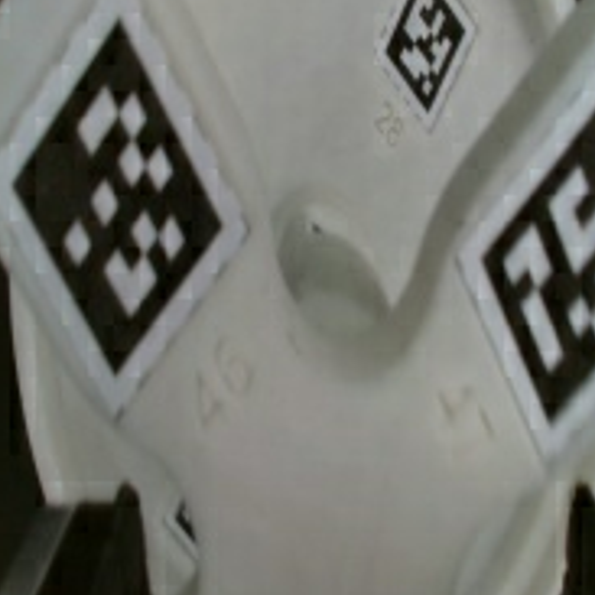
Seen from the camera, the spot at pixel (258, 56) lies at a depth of 18.1 cm.
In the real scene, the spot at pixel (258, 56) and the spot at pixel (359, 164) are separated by 4.4 cm, point to point.
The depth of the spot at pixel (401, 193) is 16.8 cm.
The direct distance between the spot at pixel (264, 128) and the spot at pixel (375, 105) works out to 4.0 cm.
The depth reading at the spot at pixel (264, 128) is 18.3 cm.
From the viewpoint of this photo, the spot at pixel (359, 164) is 16.7 cm away.
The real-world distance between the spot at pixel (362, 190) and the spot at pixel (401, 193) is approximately 1.4 cm.
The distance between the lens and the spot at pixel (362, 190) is 16.5 cm.
